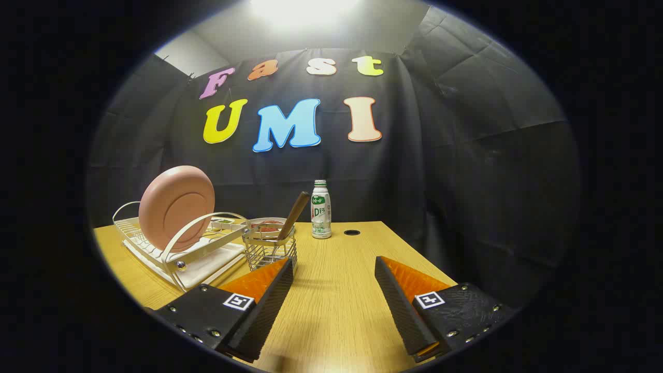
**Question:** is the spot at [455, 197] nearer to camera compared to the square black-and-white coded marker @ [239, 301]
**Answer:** no

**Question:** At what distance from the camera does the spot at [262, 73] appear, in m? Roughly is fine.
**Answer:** 0.75

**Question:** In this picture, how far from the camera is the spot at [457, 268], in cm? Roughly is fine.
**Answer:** 51

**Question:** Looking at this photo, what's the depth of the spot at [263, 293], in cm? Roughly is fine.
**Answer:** 8

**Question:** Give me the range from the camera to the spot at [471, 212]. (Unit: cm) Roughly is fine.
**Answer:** 49

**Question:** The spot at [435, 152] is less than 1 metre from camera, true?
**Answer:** yes

